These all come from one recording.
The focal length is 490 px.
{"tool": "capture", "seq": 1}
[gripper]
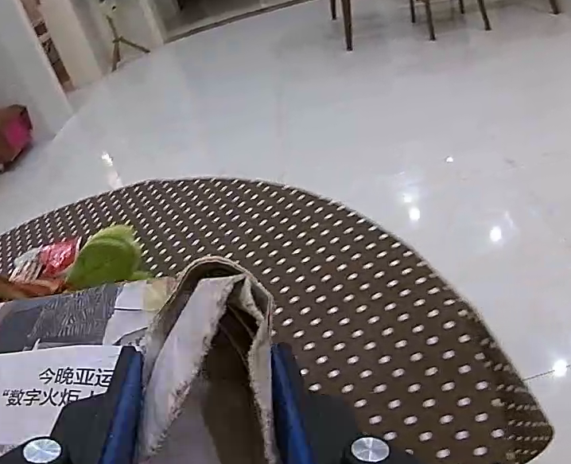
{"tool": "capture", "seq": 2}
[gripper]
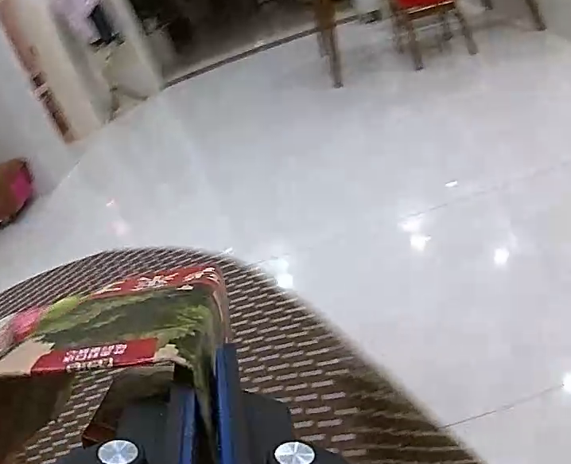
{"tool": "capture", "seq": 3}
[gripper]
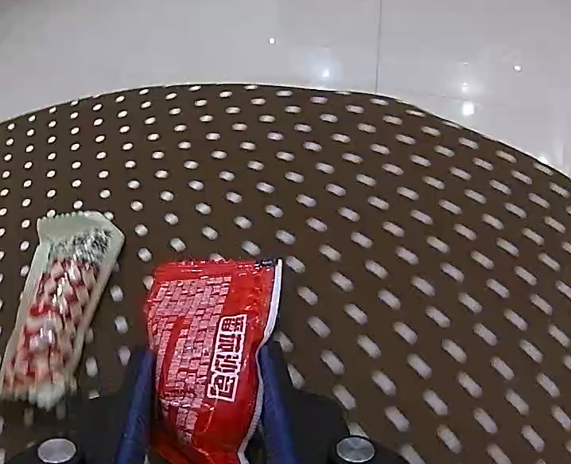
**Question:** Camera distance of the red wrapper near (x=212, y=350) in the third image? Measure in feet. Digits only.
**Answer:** 0.4

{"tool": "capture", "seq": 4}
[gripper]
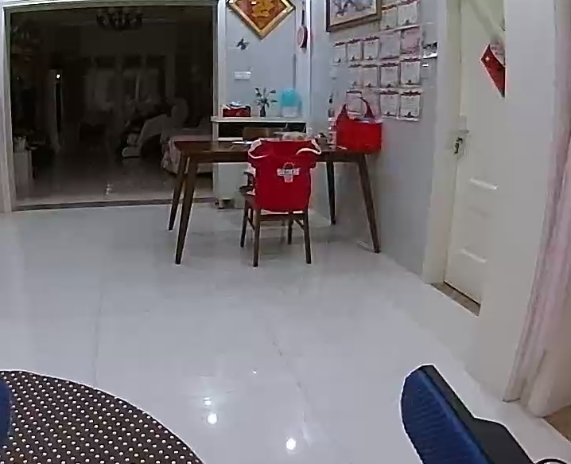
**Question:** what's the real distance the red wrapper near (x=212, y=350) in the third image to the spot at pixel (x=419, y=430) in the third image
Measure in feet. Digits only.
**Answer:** 0.2

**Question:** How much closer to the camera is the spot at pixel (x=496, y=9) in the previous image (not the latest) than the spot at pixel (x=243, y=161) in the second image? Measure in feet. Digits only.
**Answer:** 2.8

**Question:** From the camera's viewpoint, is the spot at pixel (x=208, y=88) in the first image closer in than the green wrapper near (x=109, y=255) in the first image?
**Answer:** No.

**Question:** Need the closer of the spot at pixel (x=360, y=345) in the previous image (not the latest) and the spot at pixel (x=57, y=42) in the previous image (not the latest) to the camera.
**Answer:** spot at pixel (x=360, y=345) in the previous image (not the latest)

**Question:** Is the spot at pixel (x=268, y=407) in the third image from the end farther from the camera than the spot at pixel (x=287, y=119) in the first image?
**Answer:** No.

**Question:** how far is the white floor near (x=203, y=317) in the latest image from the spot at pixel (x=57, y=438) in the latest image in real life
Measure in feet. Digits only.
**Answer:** 6.3

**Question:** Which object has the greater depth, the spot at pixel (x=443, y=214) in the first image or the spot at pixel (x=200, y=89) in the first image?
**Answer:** spot at pixel (x=200, y=89) in the first image

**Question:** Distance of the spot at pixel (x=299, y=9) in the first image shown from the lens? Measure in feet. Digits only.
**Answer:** 12.7

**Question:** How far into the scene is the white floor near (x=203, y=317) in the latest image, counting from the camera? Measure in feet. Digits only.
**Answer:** 7.7

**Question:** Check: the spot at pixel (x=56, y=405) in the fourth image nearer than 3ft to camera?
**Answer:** Yes.

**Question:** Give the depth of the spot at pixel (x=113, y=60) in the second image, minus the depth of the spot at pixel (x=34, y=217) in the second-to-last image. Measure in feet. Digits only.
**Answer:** 13.2

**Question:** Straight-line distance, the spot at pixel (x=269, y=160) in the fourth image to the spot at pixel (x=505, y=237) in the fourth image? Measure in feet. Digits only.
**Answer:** 5.2

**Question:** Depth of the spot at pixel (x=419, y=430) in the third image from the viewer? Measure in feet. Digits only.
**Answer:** 0.4

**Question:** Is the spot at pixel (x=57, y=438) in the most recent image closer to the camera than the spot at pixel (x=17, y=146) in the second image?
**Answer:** Yes.

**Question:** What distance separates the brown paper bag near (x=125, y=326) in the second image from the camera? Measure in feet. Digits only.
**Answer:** 0.4

